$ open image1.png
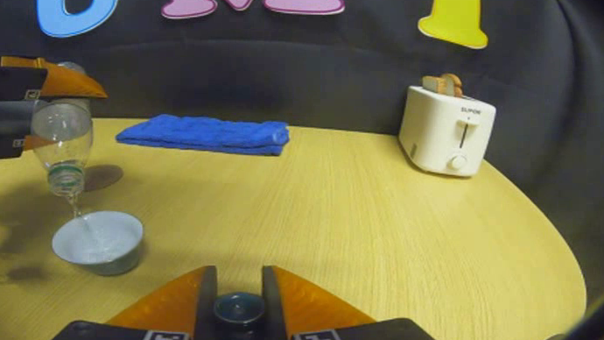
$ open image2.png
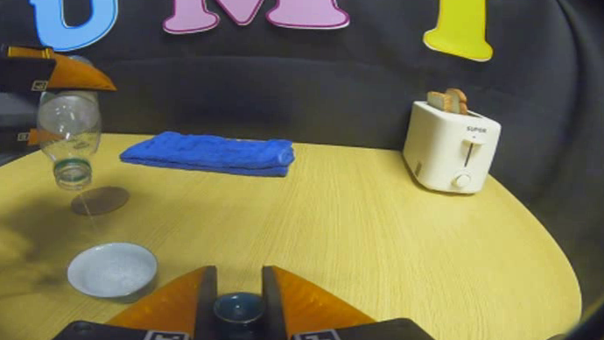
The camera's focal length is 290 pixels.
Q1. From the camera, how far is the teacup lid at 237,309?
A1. 10.6 cm

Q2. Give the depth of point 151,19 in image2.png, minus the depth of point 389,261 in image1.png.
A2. 20.2 cm

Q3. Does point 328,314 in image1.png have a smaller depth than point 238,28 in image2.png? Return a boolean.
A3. true

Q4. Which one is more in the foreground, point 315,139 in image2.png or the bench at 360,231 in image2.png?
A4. the bench at 360,231 in image2.png

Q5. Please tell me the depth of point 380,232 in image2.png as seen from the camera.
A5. 38.6 cm

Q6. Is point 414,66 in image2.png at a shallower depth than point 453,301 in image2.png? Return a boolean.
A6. false

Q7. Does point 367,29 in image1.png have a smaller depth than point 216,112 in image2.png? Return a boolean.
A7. true

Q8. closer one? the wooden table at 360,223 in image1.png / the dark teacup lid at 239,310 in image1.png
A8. the dark teacup lid

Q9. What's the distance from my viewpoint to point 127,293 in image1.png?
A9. 19.9 cm

